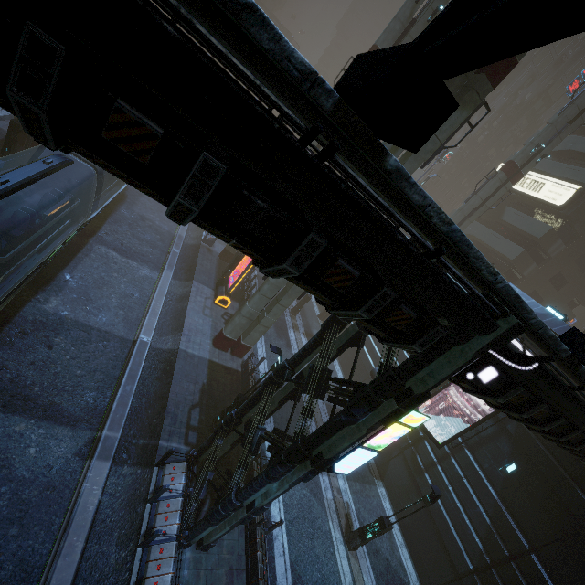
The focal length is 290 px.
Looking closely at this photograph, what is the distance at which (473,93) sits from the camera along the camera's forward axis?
1181 centimetres

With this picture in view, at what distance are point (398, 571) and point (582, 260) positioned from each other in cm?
3669

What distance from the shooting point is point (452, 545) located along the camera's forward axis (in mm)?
14727

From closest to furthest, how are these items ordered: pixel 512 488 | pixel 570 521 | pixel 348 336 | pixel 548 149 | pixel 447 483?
pixel 348 336, pixel 570 521, pixel 512 488, pixel 447 483, pixel 548 149

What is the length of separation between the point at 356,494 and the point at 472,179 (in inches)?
2269

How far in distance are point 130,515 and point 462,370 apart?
11472 mm

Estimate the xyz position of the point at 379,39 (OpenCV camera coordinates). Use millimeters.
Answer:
(5670, -16417, 19000)

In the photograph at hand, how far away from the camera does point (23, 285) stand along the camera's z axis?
1155 cm

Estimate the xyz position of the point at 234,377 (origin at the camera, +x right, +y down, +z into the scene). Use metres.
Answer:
(-3.38, 4.92, 17.02)

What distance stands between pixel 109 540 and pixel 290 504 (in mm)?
7353

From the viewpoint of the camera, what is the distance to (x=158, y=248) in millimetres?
23266

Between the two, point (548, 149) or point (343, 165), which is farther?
point (548, 149)

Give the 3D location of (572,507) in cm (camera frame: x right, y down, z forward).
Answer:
(1173, 901, 1224)

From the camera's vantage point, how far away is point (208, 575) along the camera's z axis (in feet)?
31.9

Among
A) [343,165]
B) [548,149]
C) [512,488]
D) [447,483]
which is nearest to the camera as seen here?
[343,165]

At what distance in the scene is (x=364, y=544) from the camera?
13.6 meters

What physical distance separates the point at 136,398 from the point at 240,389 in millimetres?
5338

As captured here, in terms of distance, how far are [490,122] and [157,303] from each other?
194 feet

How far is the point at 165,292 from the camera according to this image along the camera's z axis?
62.0 feet

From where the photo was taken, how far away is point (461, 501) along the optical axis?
15266 mm

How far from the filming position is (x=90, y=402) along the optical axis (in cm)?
1212

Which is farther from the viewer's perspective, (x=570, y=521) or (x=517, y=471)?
(x=517, y=471)
